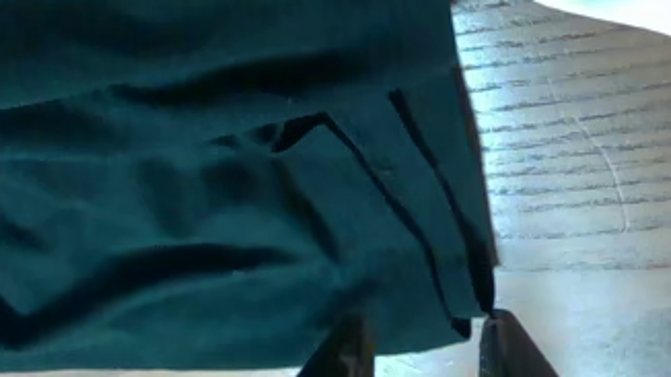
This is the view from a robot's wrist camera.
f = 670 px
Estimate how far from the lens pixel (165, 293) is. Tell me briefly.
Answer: From where the picture was taken, pixel (165, 293) is about 8.0 inches away.
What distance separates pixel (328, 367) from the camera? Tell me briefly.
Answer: Seen from the camera, pixel (328, 367) lies at a depth of 3.1 inches.
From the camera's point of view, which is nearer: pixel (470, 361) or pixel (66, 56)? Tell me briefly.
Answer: Between pixel (66, 56) and pixel (470, 361), the nearer to the camera turns out to be pixel (66, 56).
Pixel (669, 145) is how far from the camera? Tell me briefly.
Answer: Measured from the camera, pixel (669, 145) is 6.0 inches away.
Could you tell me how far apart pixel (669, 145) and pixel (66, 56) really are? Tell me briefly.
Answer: The distance of pixel (669, 145) from pixel (66, 56) is about 5.7 inches.
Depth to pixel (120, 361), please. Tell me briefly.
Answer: Pixel (120, 361) lies at roughly 9.3 inches from the camera.
